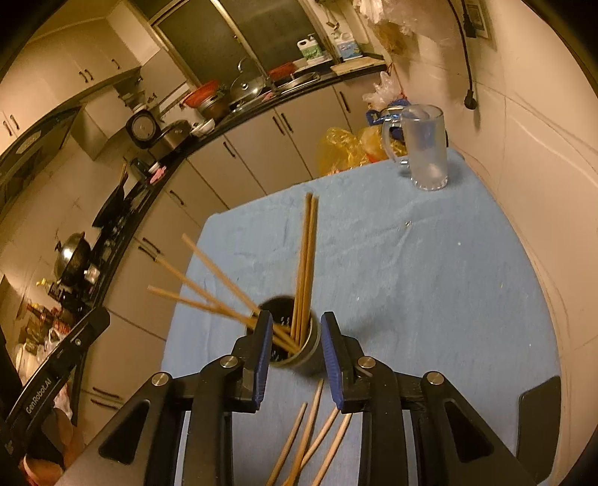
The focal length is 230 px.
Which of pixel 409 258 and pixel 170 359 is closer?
pixel 409 258

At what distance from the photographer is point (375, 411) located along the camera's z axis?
0.184 feet

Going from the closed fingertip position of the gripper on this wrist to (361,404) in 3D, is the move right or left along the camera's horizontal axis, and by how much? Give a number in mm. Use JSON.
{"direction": "right", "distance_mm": 22}

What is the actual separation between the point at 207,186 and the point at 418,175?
154.3 cm

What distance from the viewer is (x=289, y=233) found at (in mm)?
456

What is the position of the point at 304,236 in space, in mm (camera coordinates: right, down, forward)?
(8, -17, 181)

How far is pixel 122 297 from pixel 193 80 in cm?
175.3

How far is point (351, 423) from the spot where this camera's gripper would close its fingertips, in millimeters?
200

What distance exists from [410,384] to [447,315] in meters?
0.237

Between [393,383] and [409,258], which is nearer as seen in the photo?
[393,383]

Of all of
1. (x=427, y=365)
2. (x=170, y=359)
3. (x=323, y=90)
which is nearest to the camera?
(x=427, y=365)

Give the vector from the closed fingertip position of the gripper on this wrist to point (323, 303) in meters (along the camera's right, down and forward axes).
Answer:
(0.043, 0.032, 0.210)

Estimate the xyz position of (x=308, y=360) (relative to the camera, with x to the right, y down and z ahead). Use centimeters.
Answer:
(1.5, 11.0, 23.0)

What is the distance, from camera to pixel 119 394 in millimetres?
632

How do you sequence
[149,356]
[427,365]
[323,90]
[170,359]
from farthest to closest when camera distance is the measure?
[323,90] > [149,356] > [170,359] > [427,365]

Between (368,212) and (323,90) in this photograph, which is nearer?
(368,212)

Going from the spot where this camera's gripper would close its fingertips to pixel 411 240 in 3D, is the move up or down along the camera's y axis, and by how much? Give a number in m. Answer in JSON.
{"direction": "up", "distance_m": 0.064}

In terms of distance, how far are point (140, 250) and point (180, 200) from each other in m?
0.472

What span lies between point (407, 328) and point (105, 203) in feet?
5.177

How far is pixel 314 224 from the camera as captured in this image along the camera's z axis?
6.91 inches

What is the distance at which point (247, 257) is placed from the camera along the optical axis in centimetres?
47.2

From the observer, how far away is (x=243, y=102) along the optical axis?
1490 millimetres

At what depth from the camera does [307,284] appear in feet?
0.672

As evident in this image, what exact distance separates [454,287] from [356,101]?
4.027 feet

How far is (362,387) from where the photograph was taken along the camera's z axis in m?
0.070

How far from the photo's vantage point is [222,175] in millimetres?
1522

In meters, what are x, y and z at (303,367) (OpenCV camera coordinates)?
(0.010, 0.124, 0.240)
